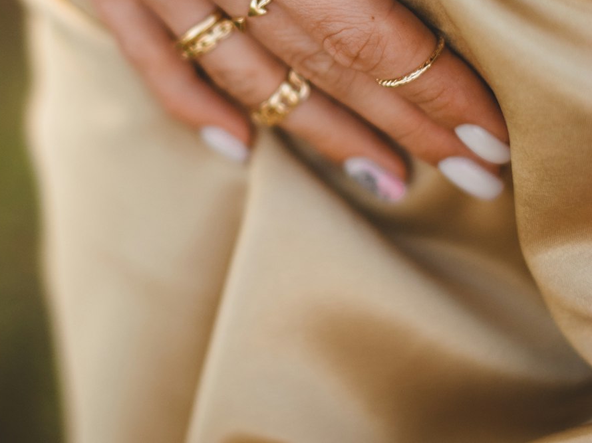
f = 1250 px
the point at (374, 0) observed depth: 27.7cm
the chunky gold chain ring at (282, 101) camera depth: 32.0cm
the point at (221, 163) depth value: 33.8cm
point-to-point distance the chunky gold chain ring at (282, 101)–the point at (117, 152): 5.7cm
